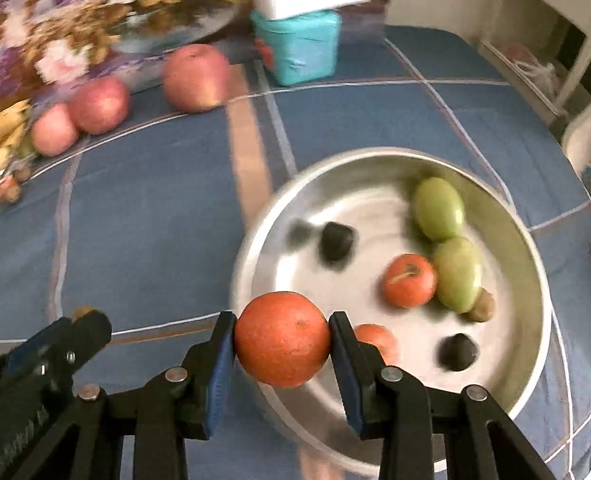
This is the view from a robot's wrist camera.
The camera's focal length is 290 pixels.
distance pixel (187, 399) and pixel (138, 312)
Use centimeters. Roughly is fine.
16 centimetres
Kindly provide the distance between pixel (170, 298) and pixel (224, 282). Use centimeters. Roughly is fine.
4 centimetres
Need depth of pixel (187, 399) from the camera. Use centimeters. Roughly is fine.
7 centimetres
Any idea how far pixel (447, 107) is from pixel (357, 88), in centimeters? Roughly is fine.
11 centimetres
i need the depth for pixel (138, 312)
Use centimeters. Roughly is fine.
20 centimetres
